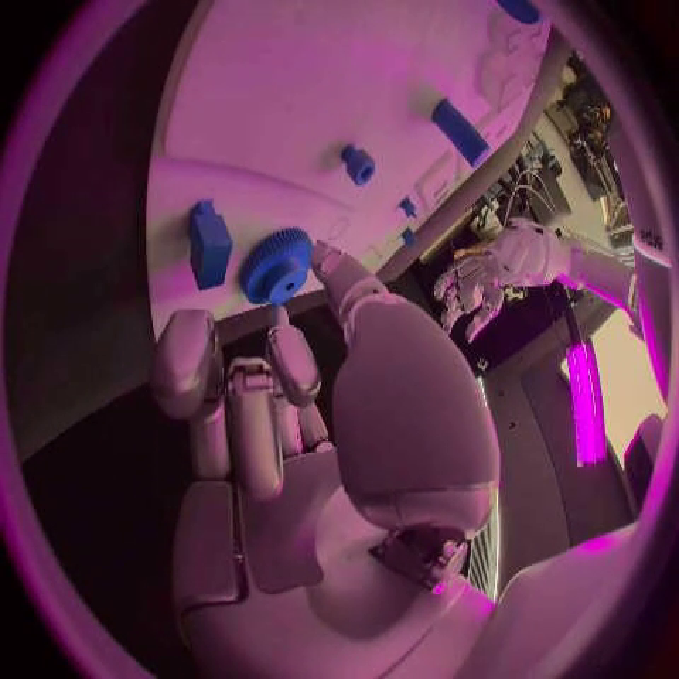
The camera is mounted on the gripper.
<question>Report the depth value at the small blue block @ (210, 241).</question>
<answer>57 millimeters</answer>
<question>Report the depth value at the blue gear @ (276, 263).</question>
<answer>120 millimeters</answer>
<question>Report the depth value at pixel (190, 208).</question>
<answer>59 millimeters</answer>
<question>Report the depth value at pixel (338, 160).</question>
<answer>82 millimeters</answer>
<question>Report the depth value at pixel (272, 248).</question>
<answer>111 millimeters</answer>
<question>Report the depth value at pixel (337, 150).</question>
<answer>76 millimeters</answer>
